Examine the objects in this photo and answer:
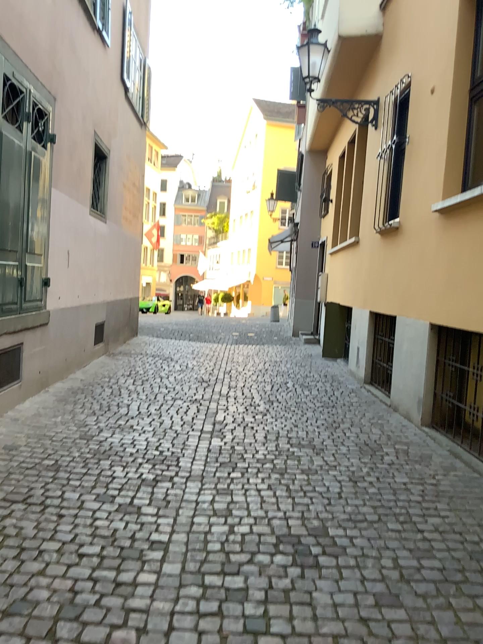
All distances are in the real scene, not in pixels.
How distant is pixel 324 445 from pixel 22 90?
393cm

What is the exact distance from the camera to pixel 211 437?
4367 mm

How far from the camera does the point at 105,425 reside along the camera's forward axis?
447cm

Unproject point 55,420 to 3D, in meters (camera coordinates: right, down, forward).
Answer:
(-1.55, 0.88, 4.45)

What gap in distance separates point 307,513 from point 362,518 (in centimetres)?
31

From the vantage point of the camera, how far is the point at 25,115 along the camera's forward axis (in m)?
4.73

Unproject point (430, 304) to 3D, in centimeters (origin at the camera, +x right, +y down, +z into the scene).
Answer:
(174, -10, 489)

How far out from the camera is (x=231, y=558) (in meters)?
2.50

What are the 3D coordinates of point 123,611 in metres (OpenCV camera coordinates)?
(-0.46, 1.15, 2.07)

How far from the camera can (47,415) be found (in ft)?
15.0

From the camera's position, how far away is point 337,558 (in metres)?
2.52

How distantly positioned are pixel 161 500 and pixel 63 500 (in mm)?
553

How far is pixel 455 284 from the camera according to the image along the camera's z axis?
15.0 ft

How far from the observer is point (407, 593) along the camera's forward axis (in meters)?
2.26

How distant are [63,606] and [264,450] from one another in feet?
7.28

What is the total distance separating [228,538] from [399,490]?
128 centimetres

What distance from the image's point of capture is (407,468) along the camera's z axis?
381 cm
